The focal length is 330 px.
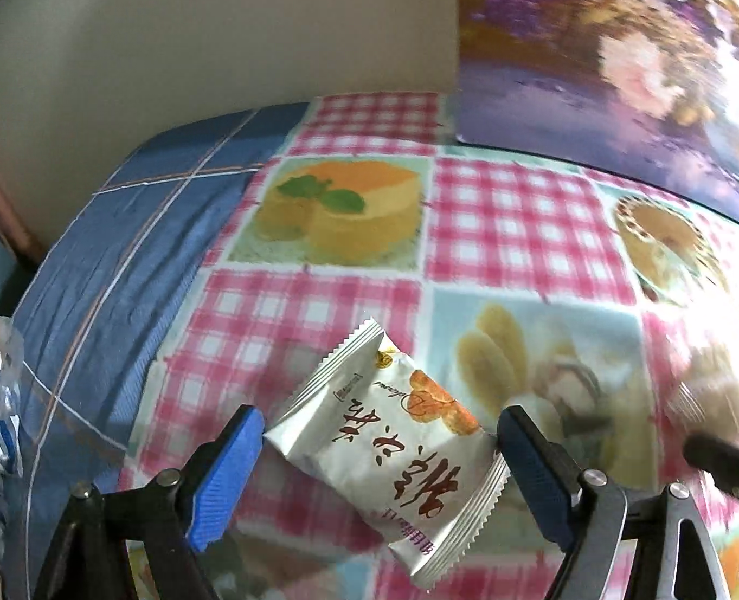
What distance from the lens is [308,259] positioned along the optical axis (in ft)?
0.593

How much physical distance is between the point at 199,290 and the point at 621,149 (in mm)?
328

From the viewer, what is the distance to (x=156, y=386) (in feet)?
0.476

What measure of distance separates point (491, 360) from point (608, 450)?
2.70 inches

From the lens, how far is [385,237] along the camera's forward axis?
0.602 ft

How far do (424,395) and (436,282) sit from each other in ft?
0.221

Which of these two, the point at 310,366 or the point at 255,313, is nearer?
the point at 310,366

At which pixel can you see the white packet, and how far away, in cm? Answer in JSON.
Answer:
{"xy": [379, 462], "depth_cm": 9.8}

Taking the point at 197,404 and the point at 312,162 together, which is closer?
the point at 197,404

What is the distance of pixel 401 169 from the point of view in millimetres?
222

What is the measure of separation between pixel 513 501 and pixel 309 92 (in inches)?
16.10

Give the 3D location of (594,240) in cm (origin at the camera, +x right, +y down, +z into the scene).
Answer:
(13.8, -3.9, 16.9)

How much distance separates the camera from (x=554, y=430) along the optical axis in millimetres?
113

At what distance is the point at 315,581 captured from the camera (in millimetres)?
90

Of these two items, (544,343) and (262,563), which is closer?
(262,563)

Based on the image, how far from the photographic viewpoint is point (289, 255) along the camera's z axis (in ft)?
0.605

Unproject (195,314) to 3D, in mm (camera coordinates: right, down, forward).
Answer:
(-98, 7, 169)

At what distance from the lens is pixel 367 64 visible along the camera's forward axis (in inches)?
11.56
